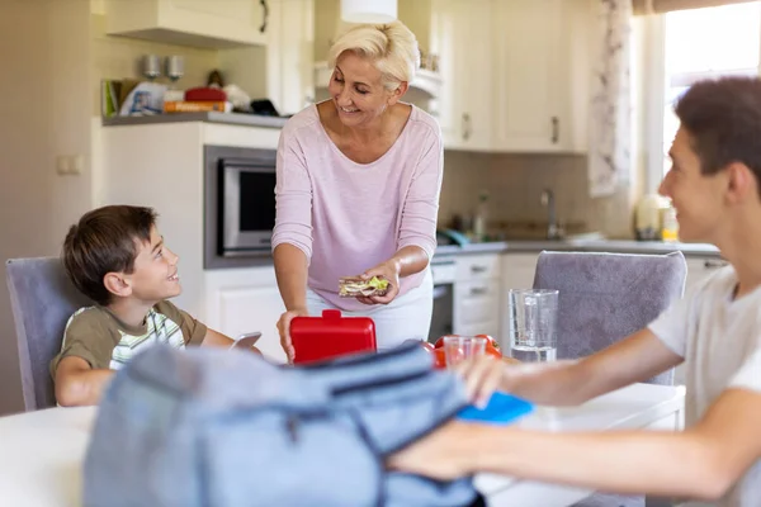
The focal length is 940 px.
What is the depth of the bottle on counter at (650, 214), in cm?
484.4
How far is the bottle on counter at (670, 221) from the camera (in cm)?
474.6
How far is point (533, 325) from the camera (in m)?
1.758
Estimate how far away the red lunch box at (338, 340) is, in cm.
152.8
